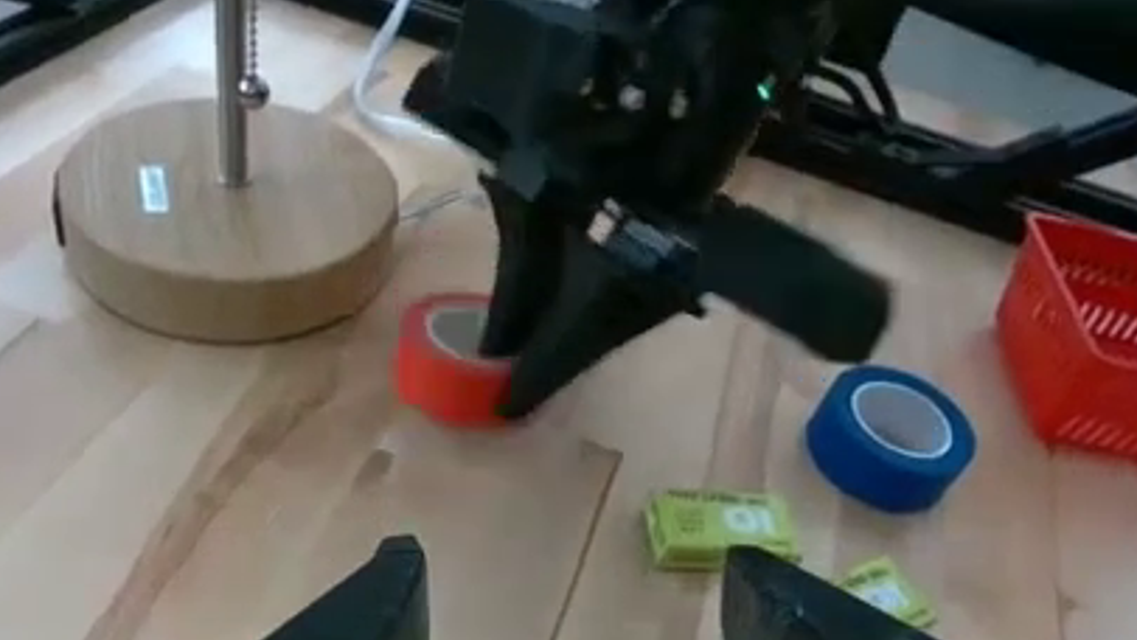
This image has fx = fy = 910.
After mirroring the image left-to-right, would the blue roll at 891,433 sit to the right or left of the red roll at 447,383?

left

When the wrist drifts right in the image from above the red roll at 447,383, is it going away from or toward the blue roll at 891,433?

toward

